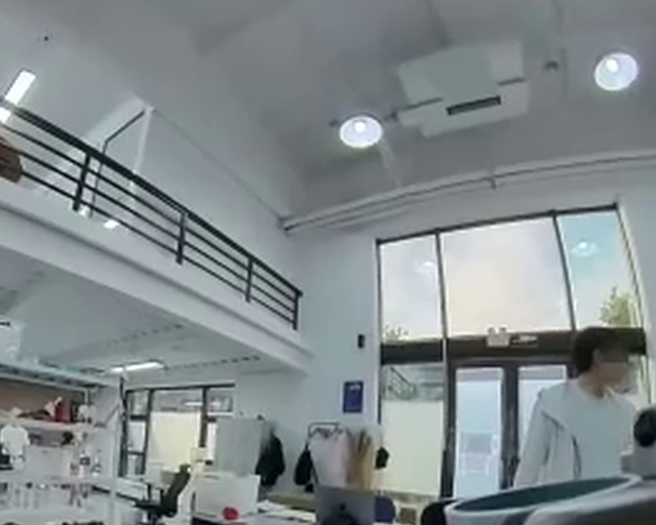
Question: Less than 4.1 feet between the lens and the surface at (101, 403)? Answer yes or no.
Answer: no

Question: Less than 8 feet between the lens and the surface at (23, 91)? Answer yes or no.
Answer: no

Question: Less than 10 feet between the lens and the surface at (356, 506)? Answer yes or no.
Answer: yes

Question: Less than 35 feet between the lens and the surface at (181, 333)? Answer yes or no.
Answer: yes

